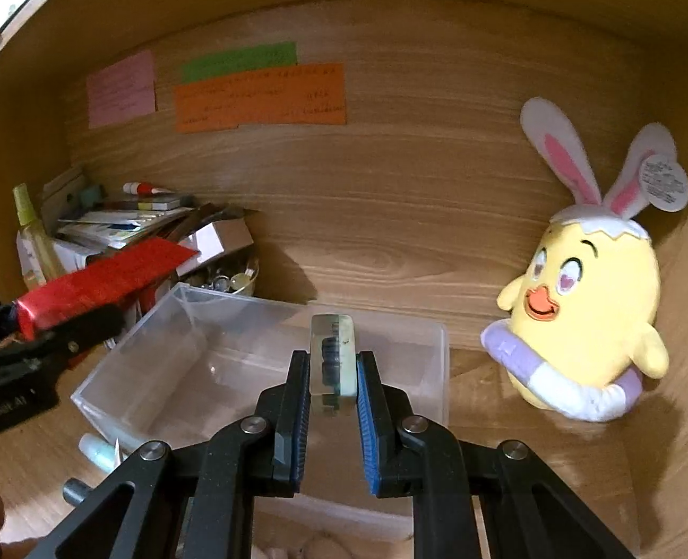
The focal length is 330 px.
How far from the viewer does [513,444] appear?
0.225 ft

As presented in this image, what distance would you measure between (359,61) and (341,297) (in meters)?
0.268

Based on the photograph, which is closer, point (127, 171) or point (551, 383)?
point (551, 383)

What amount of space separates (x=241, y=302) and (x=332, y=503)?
19.7cm

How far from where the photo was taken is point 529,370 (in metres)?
0.206

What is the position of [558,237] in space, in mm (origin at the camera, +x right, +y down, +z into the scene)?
(176, -35, 227)

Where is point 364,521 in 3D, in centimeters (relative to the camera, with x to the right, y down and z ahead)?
(1.2, 12.0, 13.1)

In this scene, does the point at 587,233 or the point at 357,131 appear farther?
the point at 357,131

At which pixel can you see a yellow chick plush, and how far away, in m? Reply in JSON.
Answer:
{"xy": [595, 311], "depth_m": 0.185}

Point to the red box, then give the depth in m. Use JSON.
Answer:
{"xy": [106, 280], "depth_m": 0.156}

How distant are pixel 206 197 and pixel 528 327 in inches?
14.78

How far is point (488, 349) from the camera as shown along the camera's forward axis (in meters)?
0.262

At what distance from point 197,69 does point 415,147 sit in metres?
0.257

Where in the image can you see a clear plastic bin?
[388,333]

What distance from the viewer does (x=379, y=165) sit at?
1.027ft

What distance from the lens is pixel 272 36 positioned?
258 mm

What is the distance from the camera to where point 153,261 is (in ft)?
0.625

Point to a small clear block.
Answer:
(332,359)

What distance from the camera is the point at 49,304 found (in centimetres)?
12.5

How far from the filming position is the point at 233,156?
1.113 ft

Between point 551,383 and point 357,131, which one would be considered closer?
point 551,383
